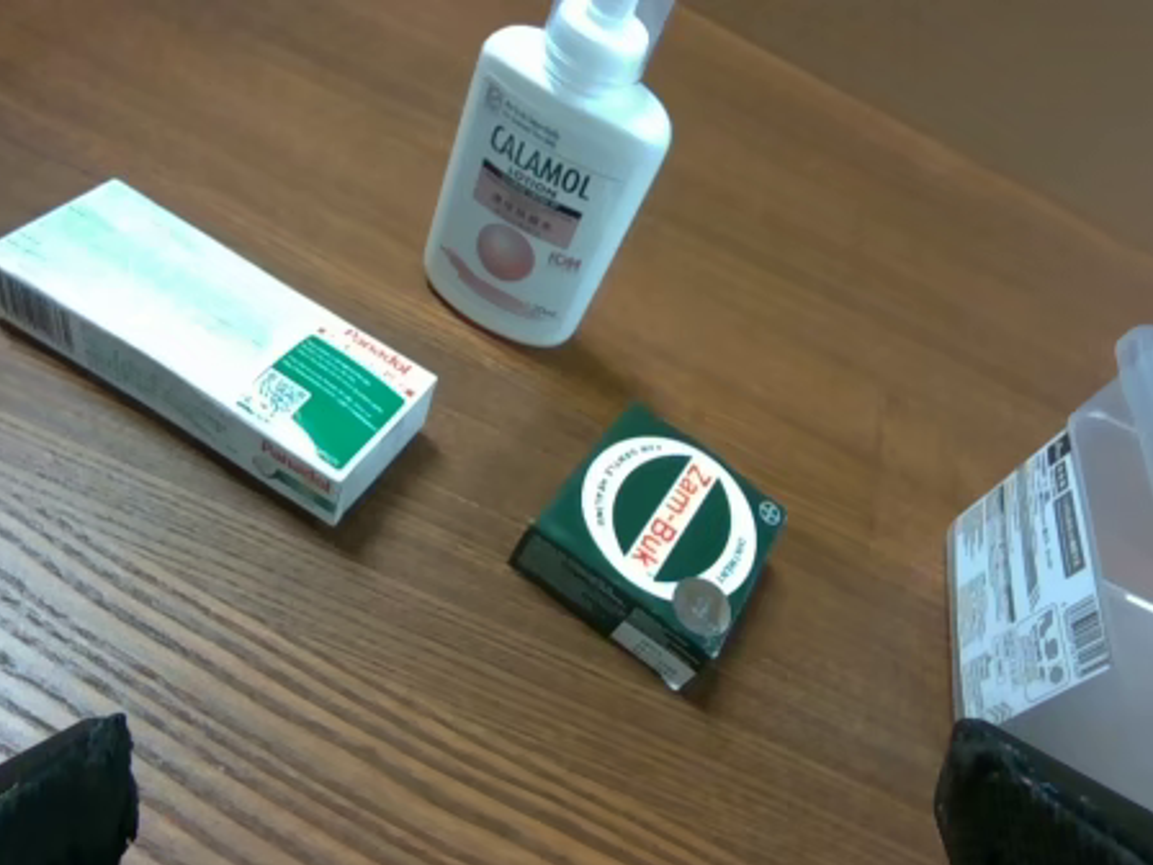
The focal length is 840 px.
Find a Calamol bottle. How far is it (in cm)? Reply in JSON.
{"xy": [567, 127], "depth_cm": 23.9}
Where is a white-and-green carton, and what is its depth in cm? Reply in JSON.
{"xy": [114, 281], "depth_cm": 23.2}
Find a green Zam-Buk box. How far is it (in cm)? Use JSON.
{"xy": [647, 544], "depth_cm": 24.0}
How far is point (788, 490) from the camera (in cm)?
30.9
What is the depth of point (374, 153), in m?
0.348
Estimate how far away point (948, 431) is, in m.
0.364
